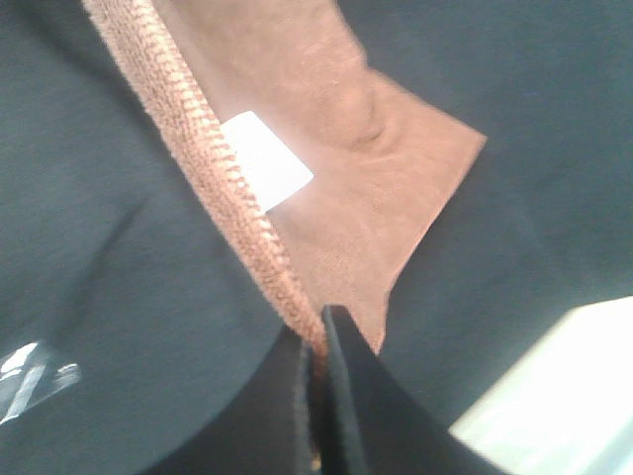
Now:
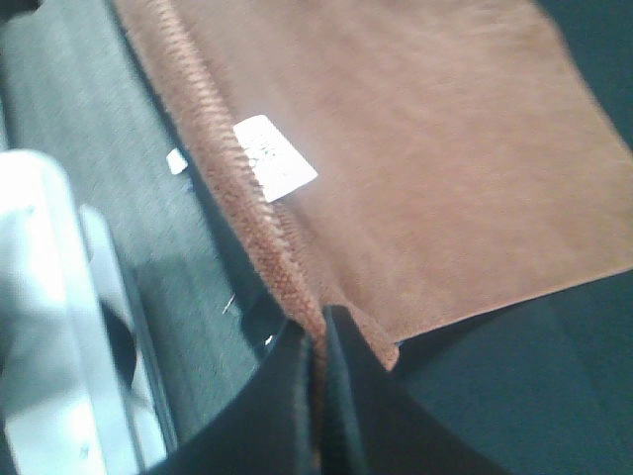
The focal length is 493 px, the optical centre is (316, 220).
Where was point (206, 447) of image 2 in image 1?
on the gripper
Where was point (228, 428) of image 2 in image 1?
on the gripper
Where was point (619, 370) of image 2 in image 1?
hidden
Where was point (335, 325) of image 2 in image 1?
on the gripper
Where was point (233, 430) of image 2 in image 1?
on the gripper
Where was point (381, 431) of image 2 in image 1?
on the gripper
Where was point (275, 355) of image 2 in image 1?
on the gripper
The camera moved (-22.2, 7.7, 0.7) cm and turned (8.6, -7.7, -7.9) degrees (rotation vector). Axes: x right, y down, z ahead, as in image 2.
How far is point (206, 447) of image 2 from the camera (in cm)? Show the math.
Same point in image 1: it moves with the camera, so can't triangulate
Depth ≈ 6.5 cm
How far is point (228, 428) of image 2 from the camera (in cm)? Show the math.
Same point in image 1: it moves with the camera, so can't triangulate
Depth ≈ 7.0 cm
